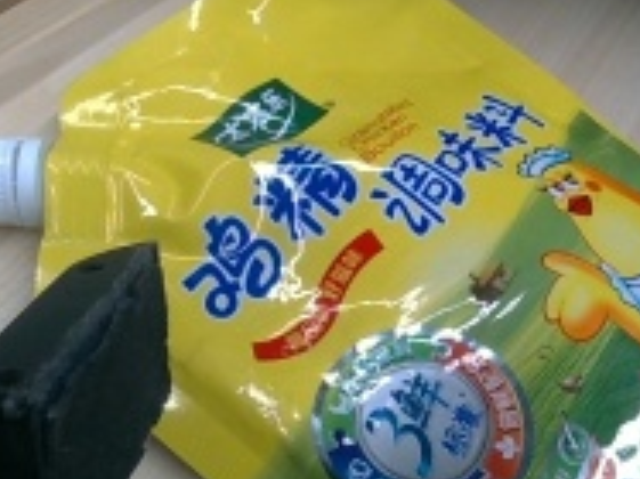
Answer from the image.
Quick one: depth of the point at (617,224)? -> About 0.176 m.
Quick one: depth of the point at (176,357)? -> About 0.155 m.
Quick one: depth of the point at (617,265)? -> About 0.168 m.
Quick one: depth of the point at (508,381)? -> About 0.150 m.
Quick one: depth of the point at (234,408)? -> About 0.150 m.
Quick one: depth of the point at (439,25)? -> About 0.221 m.
i need the depth for the point at (484,323) -> I'd say 0.158 m.
